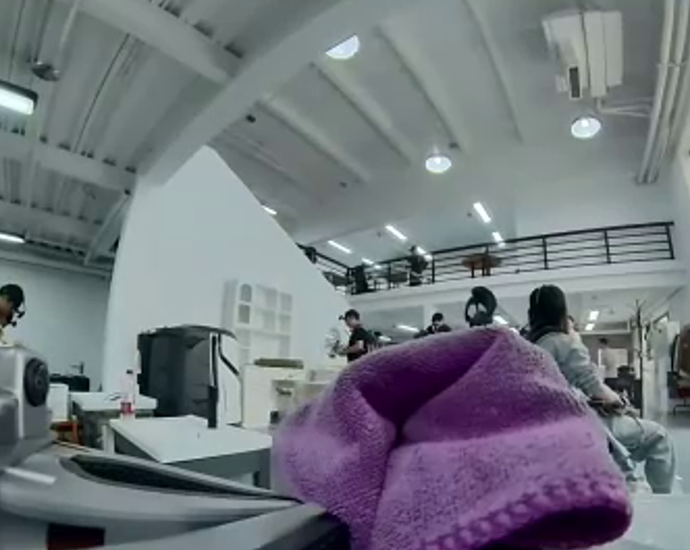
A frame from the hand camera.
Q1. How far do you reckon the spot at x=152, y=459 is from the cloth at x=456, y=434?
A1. 43.4 inches

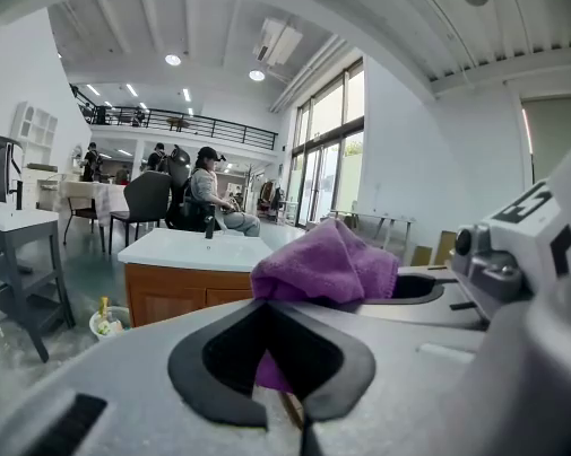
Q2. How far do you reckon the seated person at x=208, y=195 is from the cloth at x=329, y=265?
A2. 57.9 inches

